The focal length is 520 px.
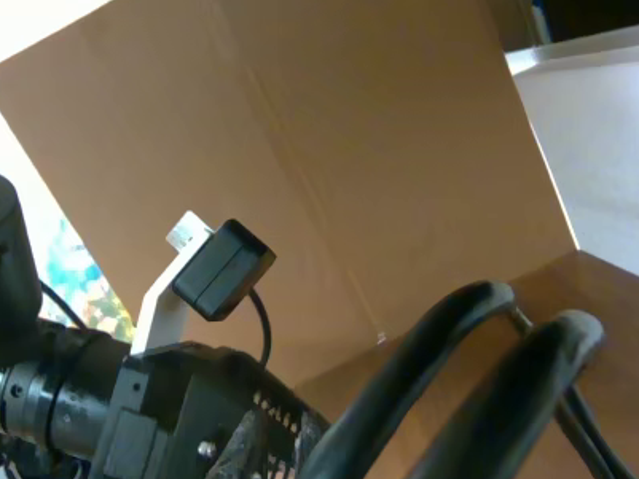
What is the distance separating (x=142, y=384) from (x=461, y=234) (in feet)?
2.874

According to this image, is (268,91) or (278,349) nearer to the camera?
(268,91)

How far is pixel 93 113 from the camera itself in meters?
0.858

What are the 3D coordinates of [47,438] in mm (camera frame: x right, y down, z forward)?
(-120, 87, 217)

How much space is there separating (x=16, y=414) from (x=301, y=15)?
31.90 inches

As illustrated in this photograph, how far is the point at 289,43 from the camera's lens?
88.4cm

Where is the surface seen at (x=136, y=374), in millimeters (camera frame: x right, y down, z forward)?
(-73, 54, 200)

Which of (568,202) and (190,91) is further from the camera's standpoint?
(568,202)

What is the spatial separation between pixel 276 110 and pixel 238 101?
0.068m

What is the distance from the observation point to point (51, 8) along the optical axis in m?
2.116

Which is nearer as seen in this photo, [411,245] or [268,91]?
[268,91]

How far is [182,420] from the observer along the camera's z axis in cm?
19.4

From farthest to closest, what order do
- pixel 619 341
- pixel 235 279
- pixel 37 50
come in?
pixel 37 50
pixel 619 341
pixel 235 279

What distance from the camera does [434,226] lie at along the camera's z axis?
99.1 cm

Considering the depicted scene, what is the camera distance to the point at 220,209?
0.925 metres

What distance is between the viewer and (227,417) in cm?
19.7

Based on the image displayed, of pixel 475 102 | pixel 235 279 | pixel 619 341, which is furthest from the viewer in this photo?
pixel 475 102

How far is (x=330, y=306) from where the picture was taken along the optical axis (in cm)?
99.1

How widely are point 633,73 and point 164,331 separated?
0.666 m

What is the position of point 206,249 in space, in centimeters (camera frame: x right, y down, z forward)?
(-5.1, 0.4, 23.1)

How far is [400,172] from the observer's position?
957mm

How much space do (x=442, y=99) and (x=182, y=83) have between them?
0.457m

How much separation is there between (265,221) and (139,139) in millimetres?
261
